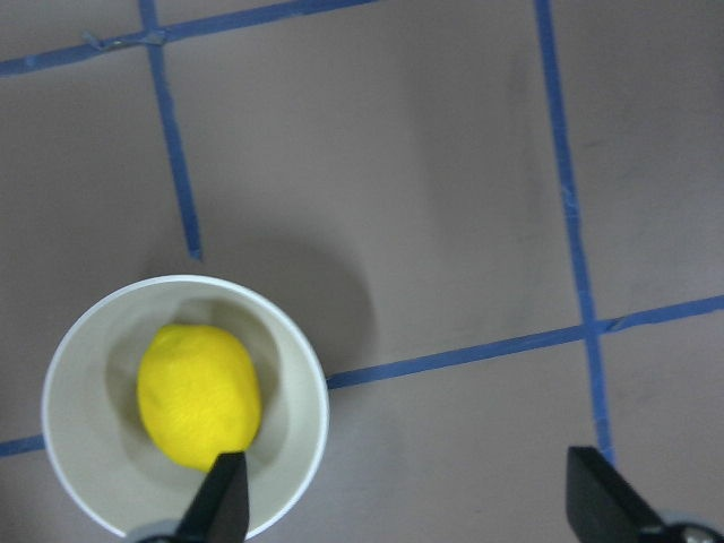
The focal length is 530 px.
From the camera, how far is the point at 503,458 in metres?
0.359

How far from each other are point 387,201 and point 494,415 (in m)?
0.161

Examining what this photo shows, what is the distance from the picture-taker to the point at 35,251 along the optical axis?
0.340 m

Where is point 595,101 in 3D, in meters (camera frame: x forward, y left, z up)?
(0.335, -0.147, 0.109)

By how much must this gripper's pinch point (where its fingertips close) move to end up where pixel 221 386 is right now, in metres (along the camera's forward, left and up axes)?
(0.134, 0.092, -0.006)

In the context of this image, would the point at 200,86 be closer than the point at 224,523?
No

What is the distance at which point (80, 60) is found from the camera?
328mm

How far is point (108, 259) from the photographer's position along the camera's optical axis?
0.341 m

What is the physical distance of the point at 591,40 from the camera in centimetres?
33.1

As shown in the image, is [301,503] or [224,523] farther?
[301,503]

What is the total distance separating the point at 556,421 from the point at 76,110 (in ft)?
1.224

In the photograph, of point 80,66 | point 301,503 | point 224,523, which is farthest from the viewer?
point 301,503

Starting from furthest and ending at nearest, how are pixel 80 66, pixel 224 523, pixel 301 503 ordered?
pixel 301 503
pixel 80 66
pixel 224 523

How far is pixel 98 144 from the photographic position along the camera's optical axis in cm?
33.3

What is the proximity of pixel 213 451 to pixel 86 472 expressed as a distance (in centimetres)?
7.1

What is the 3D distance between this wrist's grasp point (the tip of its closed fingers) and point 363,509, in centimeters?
22.9

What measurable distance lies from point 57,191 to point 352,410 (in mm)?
238

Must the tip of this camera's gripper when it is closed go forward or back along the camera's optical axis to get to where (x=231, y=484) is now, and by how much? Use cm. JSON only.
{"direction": "back", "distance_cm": 2.9}

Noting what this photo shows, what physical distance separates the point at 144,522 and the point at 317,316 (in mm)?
155

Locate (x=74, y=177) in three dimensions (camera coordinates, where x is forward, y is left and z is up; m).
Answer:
(0.335, 0.185, 0.060)

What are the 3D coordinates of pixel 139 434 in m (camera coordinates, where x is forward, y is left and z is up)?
(0.328, 0.140, -0.102)

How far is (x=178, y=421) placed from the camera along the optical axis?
0.948 ft

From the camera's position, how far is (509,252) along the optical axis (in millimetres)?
344

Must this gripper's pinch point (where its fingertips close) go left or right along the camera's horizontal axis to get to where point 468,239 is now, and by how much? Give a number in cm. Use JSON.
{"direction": "right", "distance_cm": 5.6}

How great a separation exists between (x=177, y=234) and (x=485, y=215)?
20.0 cm

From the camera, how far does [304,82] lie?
33.1 centimetres

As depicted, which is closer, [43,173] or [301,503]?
[43,173]
